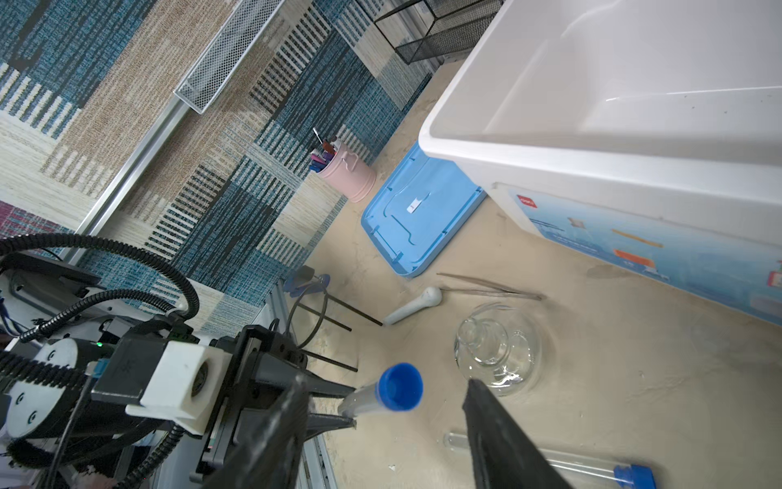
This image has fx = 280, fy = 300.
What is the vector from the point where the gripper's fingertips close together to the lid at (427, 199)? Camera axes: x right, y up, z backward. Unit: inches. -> [2.9, 4.7, -15.5]
